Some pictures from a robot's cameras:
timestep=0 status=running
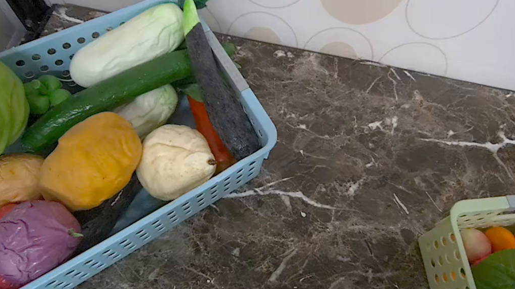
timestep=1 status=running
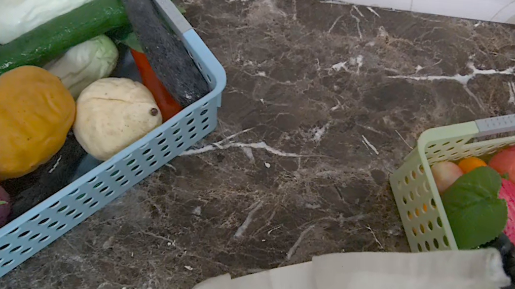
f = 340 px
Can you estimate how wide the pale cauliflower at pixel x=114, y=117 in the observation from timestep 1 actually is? The pale cauliflower at pixel x=114, y=117 in the observation from timestep 1: about 7.0 centimetres.
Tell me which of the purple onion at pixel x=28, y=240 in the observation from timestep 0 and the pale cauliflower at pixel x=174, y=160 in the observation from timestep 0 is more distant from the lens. The pale cauliflower is the farther one.
